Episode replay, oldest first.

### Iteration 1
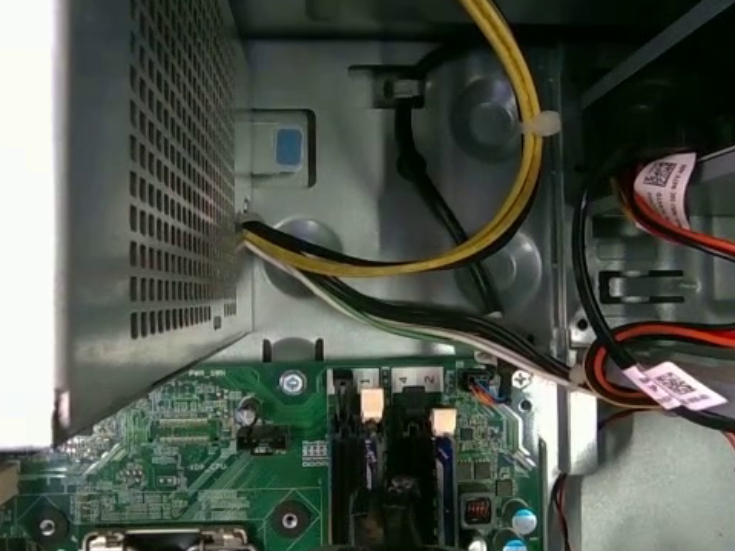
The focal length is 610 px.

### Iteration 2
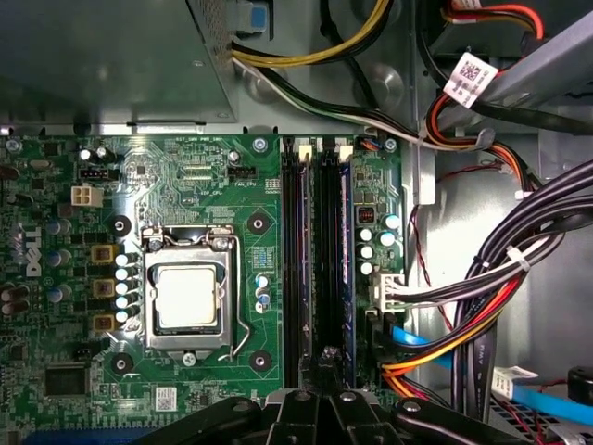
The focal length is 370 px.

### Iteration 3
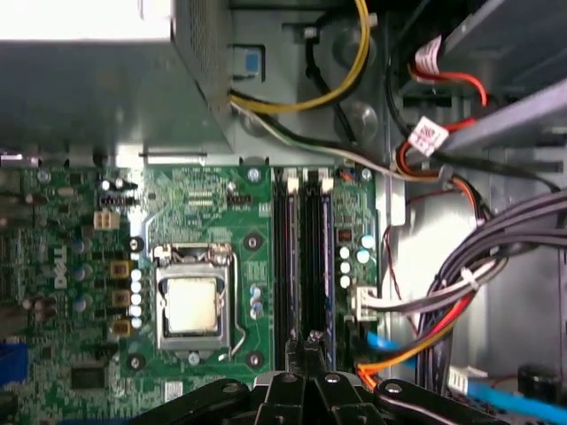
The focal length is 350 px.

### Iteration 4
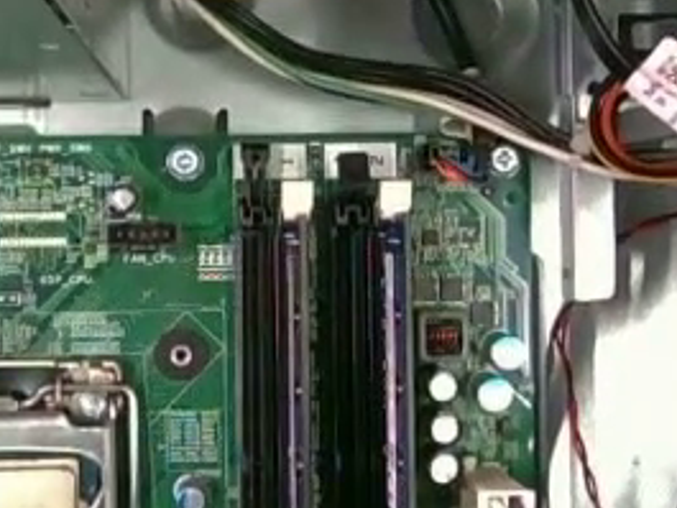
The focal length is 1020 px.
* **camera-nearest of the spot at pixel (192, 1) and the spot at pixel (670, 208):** The spot at pixel (192, 1)
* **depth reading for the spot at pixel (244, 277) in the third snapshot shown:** 224 millimeters
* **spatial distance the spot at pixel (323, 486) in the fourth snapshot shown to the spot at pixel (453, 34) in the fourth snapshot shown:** 108 millimeters
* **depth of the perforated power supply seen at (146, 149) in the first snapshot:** 77 millimeters
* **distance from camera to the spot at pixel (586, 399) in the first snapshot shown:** 203 millimeters
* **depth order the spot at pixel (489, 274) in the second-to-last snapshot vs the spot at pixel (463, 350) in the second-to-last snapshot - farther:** The spot at pixel (463, 350) in the second-to-last snapshot
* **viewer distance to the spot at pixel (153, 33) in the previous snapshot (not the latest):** 83 millimeters
